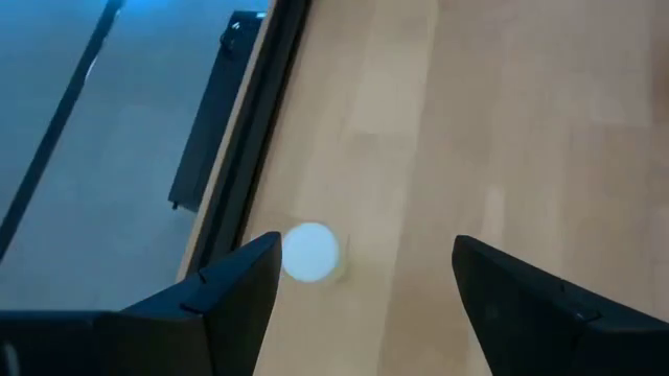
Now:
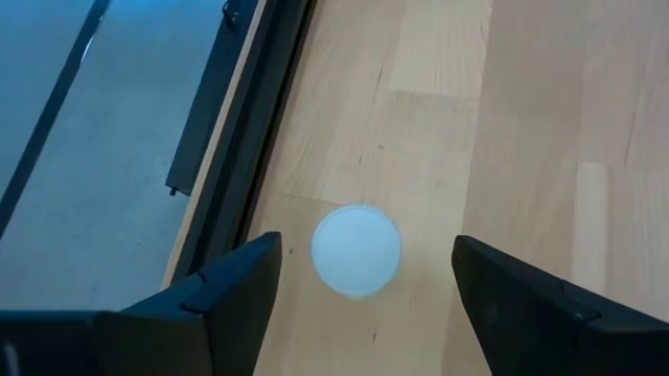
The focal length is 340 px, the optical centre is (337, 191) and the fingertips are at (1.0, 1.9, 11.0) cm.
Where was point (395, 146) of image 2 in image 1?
[352, 175]
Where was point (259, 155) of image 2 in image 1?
[251, 179]
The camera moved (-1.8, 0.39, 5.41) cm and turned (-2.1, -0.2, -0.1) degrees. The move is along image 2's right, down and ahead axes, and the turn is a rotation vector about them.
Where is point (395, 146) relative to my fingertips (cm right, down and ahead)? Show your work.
Same point in image 1: (352, 175)
Lens distortion: small
With the camera's turn undone = (352, 175) rotated by (2.1, 0.2, 0.1) degrees = (353, 163)
Disparity in x = 353 - 395 = -42 px
Pixels from centre = 353 - 337 = 16 px
Depth = (focal length * move right - pixels from centre * move ahead) / disparity = (340 * (-1.8) - 16 * 5.41) / (-42) = (-612 - 86.56) / (-42) = -698.56 / (-42) = 16.6 cm
Right of the camera = (x - centre x) * depth / focal length = (395 - 337) * 16.6 / 340 = 2.8 cm
Down from the camera = (y - centre y) * depth / focal length = (146 - 191) * 16.6 / 340 = -2.2 cm
From the fingertips = (right, down, depth) - fingertips = (2.8, -2.2, 16.6) - (1.0, 1.9, 11.0) = (1.8, -4.1, 5.6) cm
Would closing now pinch that exact spot? no
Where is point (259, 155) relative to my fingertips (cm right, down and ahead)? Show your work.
Same point in image 1: (251, 179)
Lens distortion: small, but there's too little parallax to triangulate reliably
Estimated depth: about 16.6 cm
Right of the camera = (x - centre x) * depth / focal length = (259 - 337) * 16.6 / 340 = -3.8 cm
Down from the camera = (y - centre y) * depth / focal length = (155 - 191) * 16.6 / 340 = -1.8 cm
From the fingertips = (right, down, depth) - fingertips = (-3.8, -1.8, 16.6) - (1.0, 1.9, 11.0) = (-4.8, -3.7, 5.6) cm
Would closing now pinch that exact spot? no
